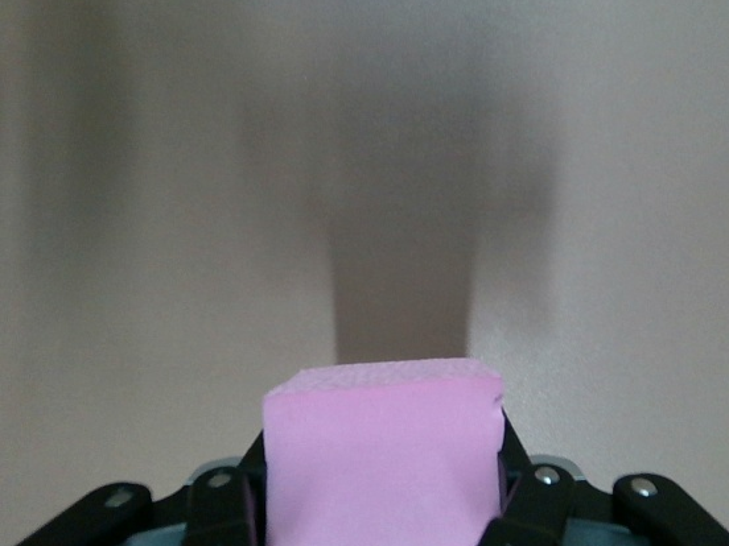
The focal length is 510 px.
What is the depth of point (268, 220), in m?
0.24
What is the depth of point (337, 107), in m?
0.24
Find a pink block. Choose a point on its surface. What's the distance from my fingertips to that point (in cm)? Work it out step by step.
Where the fingertips would meet: at (392, 425), depth: about 16.4 cm
Pink block: at (383, 449), depth: about 11.6 cm
Ahead = object depth - fingertip depth = 11.6 - 16.4 = -4.8 cm
Right of the fingertips: about 0.1 cm
Down from the fingertips: about -1.2 cm
Total distance = sqrt(ahead^2 + right^2 + down^2) = sqrt((-4.8)^2 + 0.1^2 + (-1.2)^2) = 4.9 cm
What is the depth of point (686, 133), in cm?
23.1
